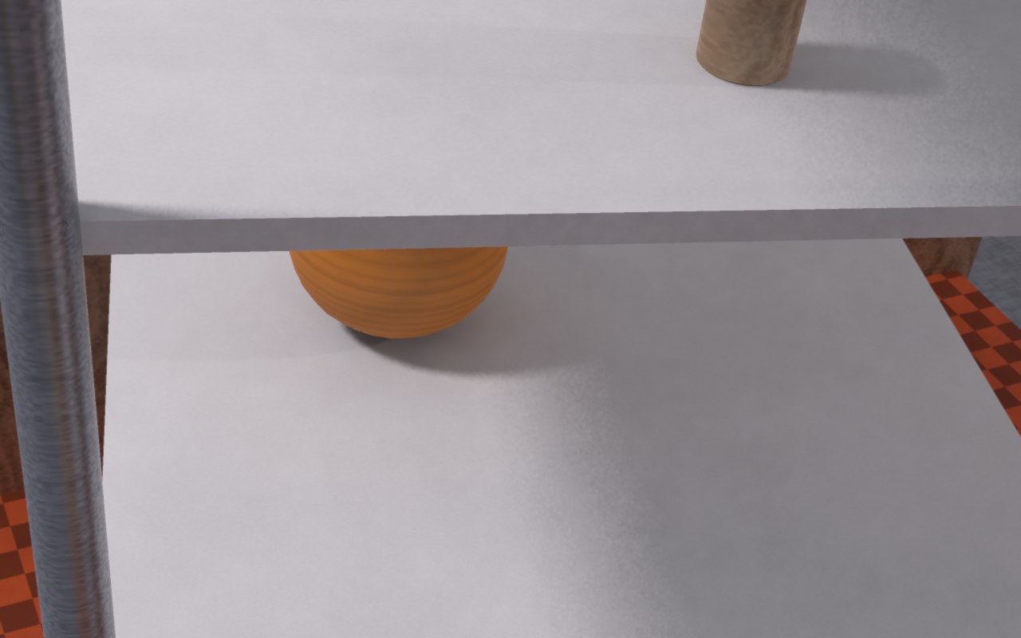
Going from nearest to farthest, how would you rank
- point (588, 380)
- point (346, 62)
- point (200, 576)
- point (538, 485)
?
point (346, 62) < point (200, 576) < point (538, 485) < point (588, 380)

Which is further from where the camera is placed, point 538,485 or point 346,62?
point 538,485

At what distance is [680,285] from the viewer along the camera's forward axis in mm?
475

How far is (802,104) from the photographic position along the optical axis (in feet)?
0.979

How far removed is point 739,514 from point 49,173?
22.1cm

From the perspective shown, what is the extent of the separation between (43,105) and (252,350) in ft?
0.686

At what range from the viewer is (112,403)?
411 mm

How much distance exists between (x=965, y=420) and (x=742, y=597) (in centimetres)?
10.0

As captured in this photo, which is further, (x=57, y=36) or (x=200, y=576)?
(x=200, y=576)

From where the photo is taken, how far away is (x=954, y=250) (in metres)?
0.964

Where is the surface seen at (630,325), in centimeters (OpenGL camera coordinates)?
(3.5, -0.2, -45.8)

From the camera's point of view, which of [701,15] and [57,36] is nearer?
[57,36]

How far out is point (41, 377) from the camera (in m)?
0.258

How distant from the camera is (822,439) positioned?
428 mm

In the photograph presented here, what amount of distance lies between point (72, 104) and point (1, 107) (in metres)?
0.048

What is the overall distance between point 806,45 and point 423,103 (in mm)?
83

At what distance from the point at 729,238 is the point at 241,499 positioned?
167mm

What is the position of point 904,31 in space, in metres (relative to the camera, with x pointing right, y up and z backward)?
(0.081, 0.059, -0.326)

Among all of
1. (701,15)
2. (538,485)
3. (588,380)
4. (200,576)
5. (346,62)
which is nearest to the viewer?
(346,62)

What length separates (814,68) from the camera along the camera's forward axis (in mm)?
310

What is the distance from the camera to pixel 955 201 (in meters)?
0.277

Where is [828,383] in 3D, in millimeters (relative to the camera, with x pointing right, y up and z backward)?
(89, -18, -447)

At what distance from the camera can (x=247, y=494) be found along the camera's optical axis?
391 millimetres
